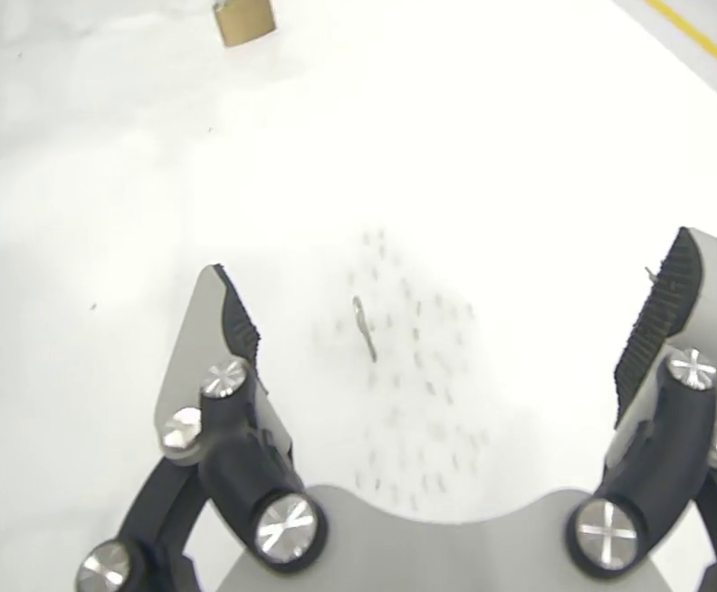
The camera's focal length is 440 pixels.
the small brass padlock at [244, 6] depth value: 33.3 cm
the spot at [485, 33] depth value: 35.6 cm
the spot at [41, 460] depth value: 23.0 cm
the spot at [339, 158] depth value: 29.5 cm
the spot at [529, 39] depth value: 35.3 cm
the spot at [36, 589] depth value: 20.7 cm
